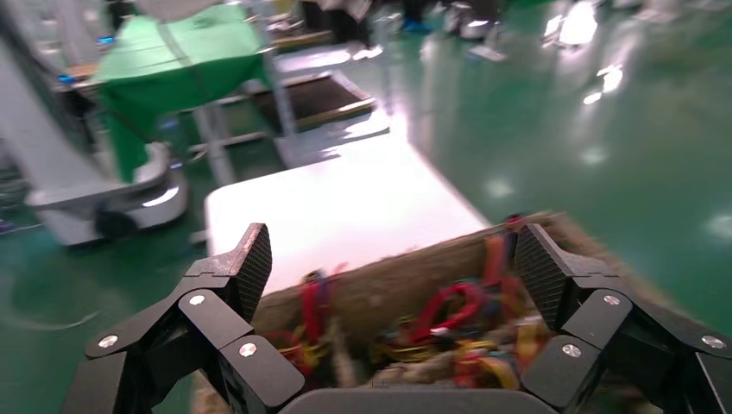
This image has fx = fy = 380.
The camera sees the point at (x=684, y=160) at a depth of 191 cm.
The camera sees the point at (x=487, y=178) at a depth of 201 cm.
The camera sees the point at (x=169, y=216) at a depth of 201 cm.
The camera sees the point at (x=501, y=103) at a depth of 265 cm.
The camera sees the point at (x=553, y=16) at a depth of 404 cm.
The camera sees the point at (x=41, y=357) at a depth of 153 cm.
